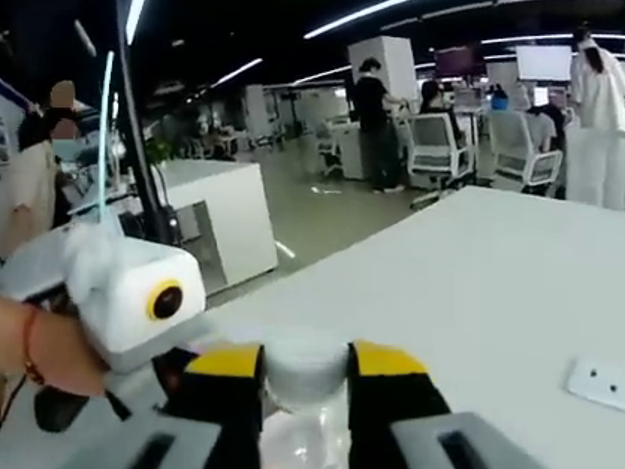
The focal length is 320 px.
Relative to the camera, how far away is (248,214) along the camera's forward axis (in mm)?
1923

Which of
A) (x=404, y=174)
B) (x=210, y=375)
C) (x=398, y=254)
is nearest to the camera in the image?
(x=210, y=375)

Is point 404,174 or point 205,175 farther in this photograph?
point 404,174

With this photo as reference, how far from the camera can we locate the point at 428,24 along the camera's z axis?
446.5cm

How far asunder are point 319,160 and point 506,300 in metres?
4.673

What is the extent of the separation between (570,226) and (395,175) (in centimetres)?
303.1

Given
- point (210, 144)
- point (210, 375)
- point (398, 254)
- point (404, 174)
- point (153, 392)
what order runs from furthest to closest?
point (210, 144) > point (404, 174) > point (398, 254) > point (153, 392) > point (210, 375)

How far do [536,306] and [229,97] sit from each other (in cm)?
560.8

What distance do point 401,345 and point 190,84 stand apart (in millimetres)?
5595

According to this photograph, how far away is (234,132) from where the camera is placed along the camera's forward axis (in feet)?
16.661

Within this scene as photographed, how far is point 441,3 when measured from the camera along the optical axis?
3.741m

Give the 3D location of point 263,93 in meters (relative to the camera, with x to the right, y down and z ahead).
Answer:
(-0.851, -2.480, 5.073)

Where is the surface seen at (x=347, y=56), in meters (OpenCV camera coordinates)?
(0.686, -3.332, 5.168)

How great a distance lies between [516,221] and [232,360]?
0.682 metres

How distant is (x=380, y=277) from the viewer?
49.6 centimetres

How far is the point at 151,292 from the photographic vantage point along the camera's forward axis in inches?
5.74

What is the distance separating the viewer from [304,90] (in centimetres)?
510.9

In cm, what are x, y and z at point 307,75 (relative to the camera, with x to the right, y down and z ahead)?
(-8.2, -290.7, 521.3)

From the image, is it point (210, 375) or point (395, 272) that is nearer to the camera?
point (210, 375)

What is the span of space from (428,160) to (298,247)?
4.404 feet

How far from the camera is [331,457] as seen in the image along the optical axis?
0.221 m

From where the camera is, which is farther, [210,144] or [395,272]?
[210,144]

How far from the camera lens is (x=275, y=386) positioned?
0.111 meters
